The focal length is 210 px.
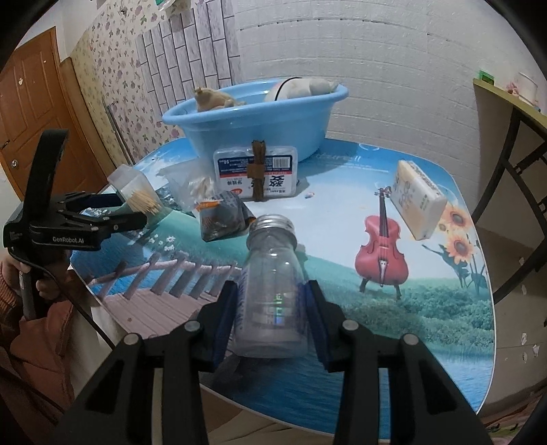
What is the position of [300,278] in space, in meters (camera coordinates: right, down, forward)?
(0.017, 0.028, 0.119)

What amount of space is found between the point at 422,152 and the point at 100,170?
8.369 ft

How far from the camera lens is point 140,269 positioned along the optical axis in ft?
0.56

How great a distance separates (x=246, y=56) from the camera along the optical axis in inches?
24.06

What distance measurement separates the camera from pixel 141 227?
0.19 metres

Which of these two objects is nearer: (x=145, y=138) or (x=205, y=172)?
(x=205, y=172)

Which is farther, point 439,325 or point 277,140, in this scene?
point 277,140

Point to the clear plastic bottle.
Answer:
[270,291]

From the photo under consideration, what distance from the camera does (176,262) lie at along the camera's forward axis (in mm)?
171

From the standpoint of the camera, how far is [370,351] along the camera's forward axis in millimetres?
60

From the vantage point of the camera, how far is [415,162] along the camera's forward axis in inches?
9.95

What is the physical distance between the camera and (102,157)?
1441 millimetres

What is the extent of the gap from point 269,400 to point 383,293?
10.5cm

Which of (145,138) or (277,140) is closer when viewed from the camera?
(277,140)

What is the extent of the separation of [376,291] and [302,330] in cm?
7.1

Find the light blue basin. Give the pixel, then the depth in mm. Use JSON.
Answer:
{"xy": [260, 120], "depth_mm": 179}

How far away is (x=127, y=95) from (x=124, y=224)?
1.40m

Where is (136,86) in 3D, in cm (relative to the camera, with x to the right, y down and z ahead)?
(-80.8, -86.9, 83.9)

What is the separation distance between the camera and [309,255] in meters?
0.16
